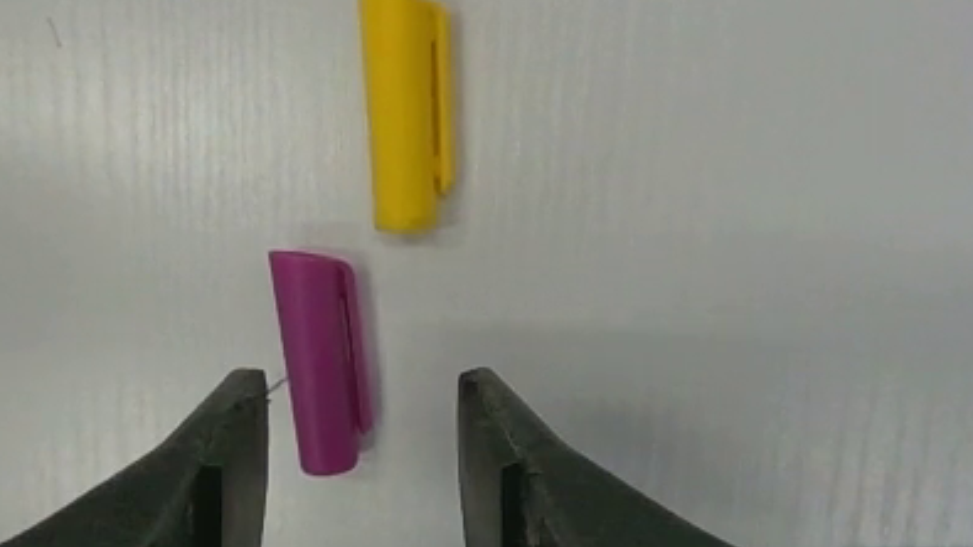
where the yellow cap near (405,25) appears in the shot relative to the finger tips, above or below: Above.
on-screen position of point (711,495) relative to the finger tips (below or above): Below.
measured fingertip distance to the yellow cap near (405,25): 0.060 meters.
